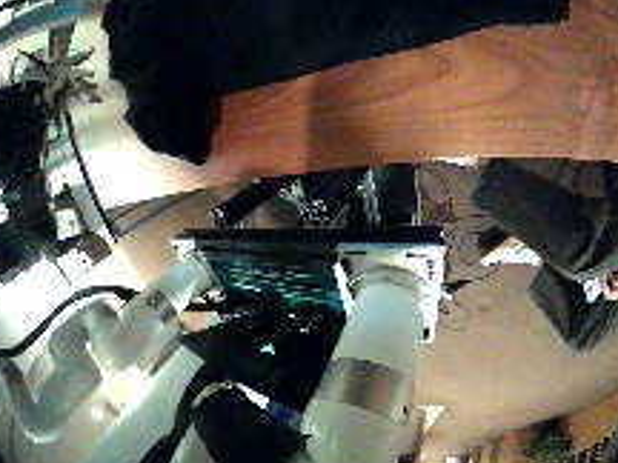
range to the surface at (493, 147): 10.7 cm.
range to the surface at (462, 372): 142.0 cm.
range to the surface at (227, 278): 48.5 cm.
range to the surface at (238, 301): 52.6 cm.
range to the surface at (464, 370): 138.1 cm.
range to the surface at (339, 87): 13.3 cm.
